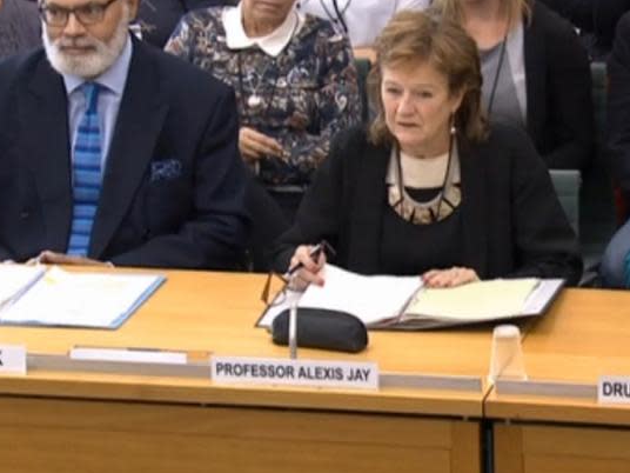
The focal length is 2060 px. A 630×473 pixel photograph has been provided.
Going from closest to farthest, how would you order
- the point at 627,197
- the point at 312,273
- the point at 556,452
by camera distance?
the point at 556,452 → the point at 312,273 → the point at 627,197

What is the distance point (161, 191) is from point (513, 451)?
4.80 ft

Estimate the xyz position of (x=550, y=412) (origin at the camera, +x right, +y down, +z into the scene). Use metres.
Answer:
(0.38, 0.28, 3.28)

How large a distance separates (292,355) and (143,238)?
3.66 ft

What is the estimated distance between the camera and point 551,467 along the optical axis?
3317 mm

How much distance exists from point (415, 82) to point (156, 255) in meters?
0.71

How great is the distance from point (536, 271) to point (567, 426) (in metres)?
0.95

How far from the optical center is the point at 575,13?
5.70 metres

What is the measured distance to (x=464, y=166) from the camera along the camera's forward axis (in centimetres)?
429

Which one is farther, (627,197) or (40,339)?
(627,197)

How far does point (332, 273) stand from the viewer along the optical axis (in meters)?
4.03

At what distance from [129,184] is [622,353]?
1375 mm

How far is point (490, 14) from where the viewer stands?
529 cm

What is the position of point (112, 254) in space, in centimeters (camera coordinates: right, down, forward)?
(-44, 4, 453)

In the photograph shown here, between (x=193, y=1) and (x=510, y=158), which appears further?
(x=193, y=1)

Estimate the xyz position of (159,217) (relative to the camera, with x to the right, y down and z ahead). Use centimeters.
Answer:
(-34, -4, 456)

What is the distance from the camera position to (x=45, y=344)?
12.2 ft

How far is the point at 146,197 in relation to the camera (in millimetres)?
4555

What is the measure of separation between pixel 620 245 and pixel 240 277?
45.5 inches

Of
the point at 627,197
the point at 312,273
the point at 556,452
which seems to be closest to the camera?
the point at 556,452

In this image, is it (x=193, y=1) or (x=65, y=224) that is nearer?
(x=65, y=224)

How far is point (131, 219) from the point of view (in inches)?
179

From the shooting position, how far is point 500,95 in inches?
208
